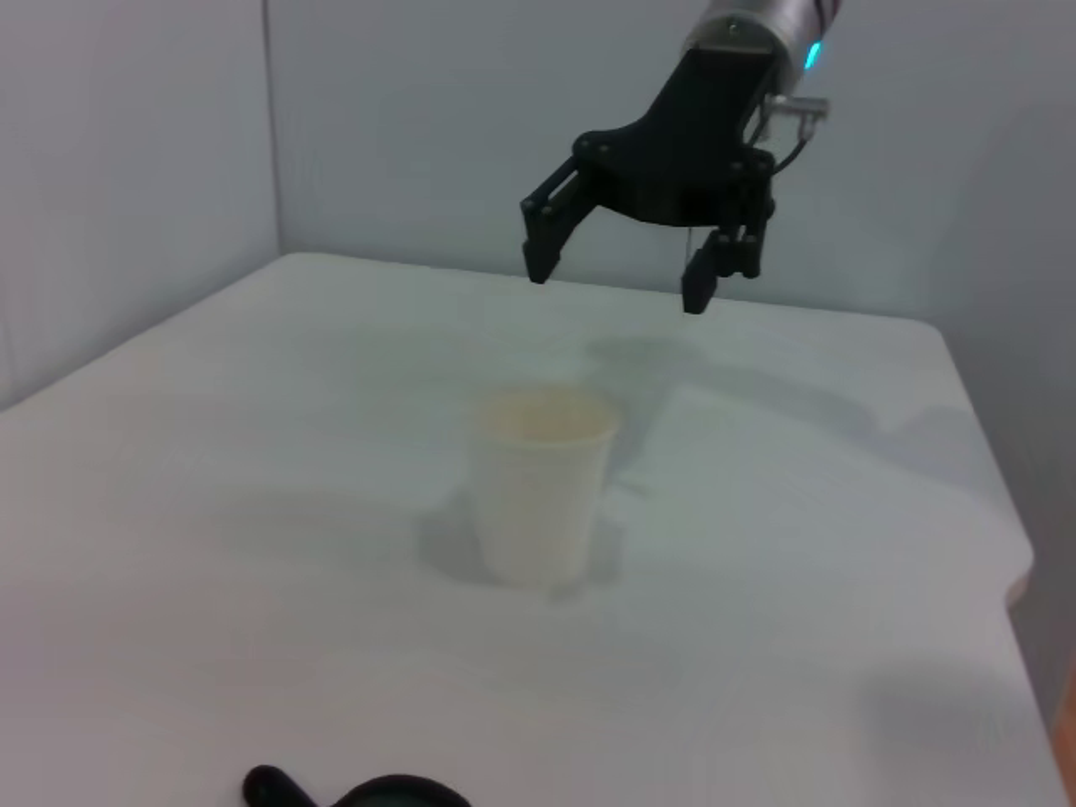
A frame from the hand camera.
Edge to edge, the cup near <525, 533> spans 6 cm.
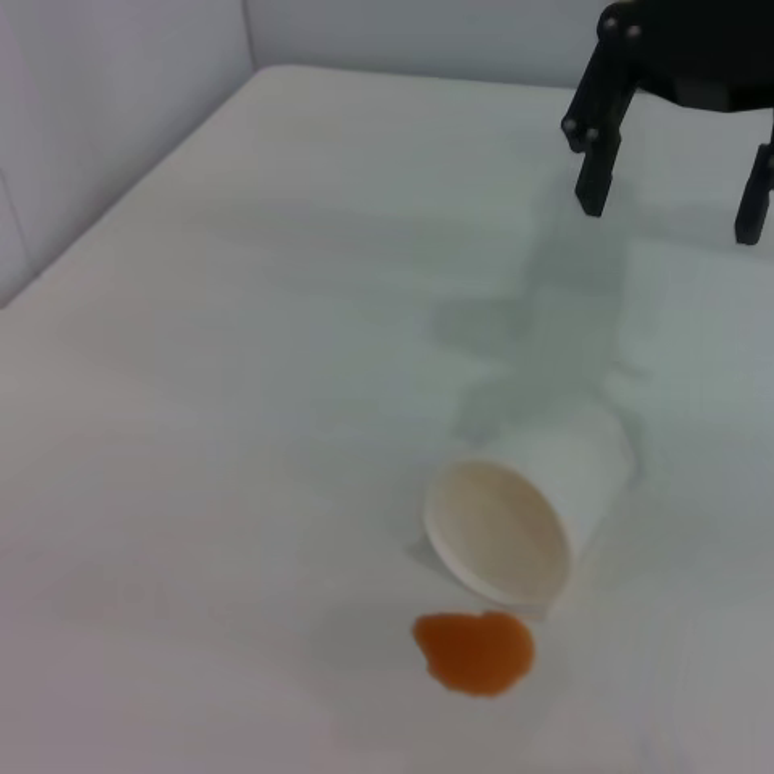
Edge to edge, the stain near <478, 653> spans 4 cm.
